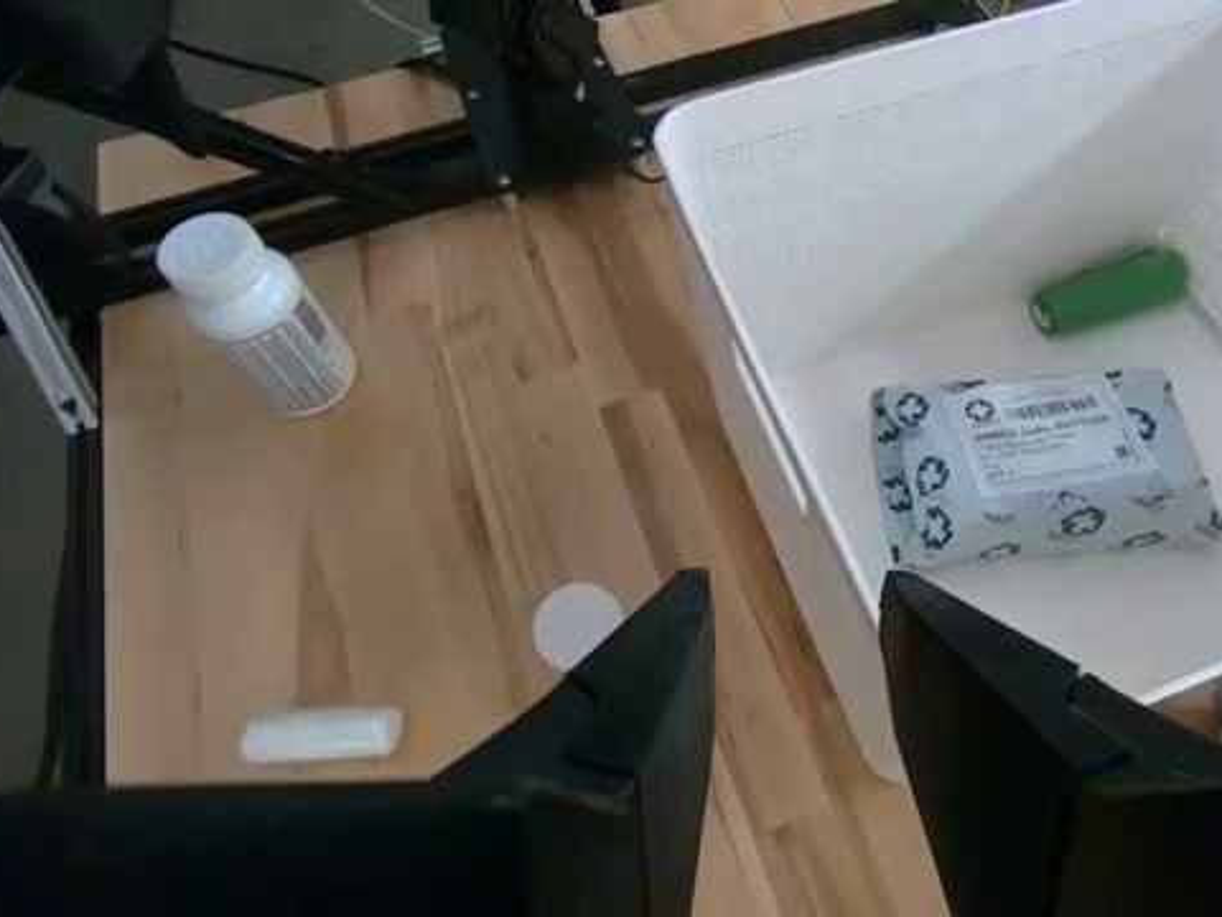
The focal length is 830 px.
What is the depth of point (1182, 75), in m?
0.450
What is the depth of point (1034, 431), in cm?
47.7
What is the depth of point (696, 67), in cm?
69.7
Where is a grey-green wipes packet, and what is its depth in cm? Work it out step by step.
Location: (1039, 467)
Edge pixels: (877, 479), (1197, 453)
Size in the image = √((1197 − 877)² + (479 − 453)²) = 321 px
Physical size ≈ 18.0 cm
Distance from the camera = focal length × physical size ÷ size in the image = 830 × 18.0 ÷ 321 = 46.5 cm
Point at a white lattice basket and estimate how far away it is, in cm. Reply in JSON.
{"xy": [927, 174], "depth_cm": 44.5}
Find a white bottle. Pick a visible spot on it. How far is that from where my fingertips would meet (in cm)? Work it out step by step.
Where the fingertips would meet: at (810, 599), depth ≈ 10.9 cm
White bottle: at (253, 309), depth ≈ 46.2 cm
Forward = object depth − fingertip depth = 46.2 − 10.9 = 35.3 cm
Right of the fingertips ≈ -28.0 cm
Down from the fingertips ≈ -10.3 cm
Straight-line distance = √(forward² + right² + down²) = √(35.3² + (-28.0)² + (-10.3)²) = 46.2 cm
